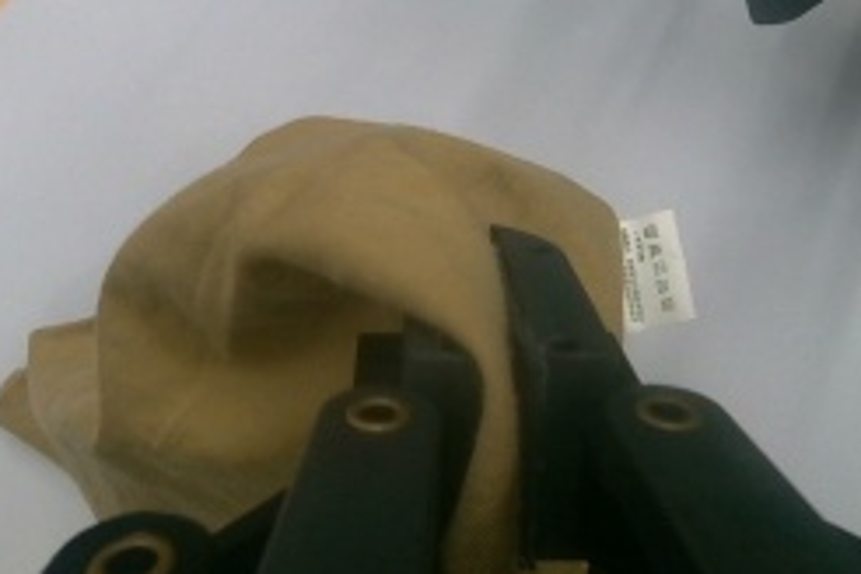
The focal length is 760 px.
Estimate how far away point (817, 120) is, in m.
0.361
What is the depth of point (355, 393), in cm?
7.7
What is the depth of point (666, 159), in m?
0.357
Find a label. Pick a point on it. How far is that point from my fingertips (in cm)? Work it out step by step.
Where the fingertips would meet: pixel (460, 299), depth ≈ 11.4 cm
Label: pixel (656, 264), depth ≈ 33.6 cm
Forward = object depth − fingertip depth = 33.6 − 11.4 = 22.2 cm
Right of the fingertips ≈ 10.5 cm
Down from the fingertips ≈ -0.1 cm
Total distance = √(forward² + right² + down²) = √(22.2² + 10.5² + (-0.1)²) = 24.6 cm
